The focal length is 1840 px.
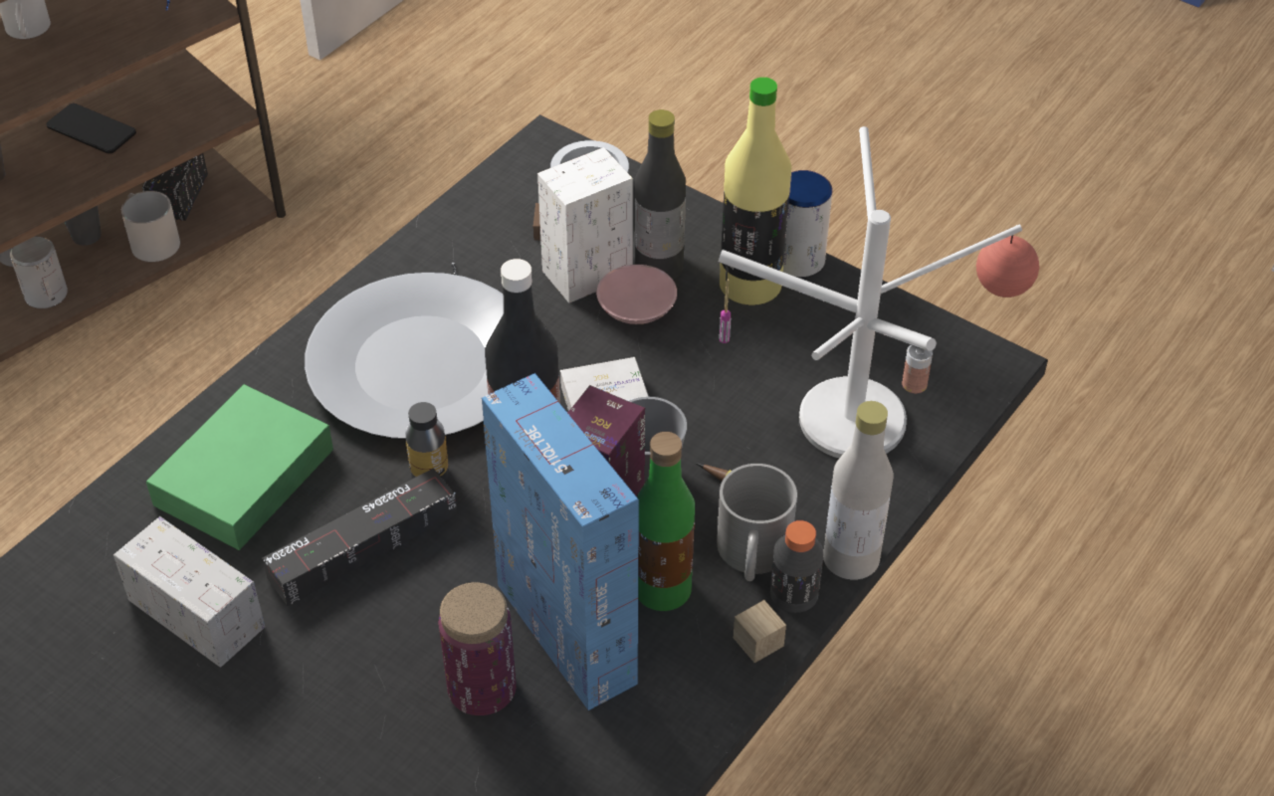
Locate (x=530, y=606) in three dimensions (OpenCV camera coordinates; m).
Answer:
(-0.108, 0.211, 1.861)

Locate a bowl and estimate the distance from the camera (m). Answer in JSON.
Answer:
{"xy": [636, 294], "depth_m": 2.224}

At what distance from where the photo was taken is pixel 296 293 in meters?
3.278

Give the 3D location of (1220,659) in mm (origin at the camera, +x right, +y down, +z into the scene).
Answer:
(874, 391, 2757)

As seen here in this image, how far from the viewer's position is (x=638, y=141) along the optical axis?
11.686 ft

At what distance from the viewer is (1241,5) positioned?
386.6 cm

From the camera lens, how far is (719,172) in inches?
137.85

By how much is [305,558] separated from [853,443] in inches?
22.79

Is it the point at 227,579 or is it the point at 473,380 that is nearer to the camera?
the point at 227,579

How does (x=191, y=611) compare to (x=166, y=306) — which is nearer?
(x=191, y=611)

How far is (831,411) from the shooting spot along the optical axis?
2083 mm

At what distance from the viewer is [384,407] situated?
2.097 meters

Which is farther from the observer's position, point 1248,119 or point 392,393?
point 1248,119

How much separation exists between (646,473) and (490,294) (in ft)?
1.177

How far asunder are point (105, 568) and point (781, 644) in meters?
0.717

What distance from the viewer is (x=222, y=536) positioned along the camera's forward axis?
196.4 cm

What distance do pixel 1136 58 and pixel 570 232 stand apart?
2005 mm

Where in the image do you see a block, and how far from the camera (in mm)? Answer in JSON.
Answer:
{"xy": [759, 631], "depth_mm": 1852}

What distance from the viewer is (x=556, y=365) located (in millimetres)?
1913
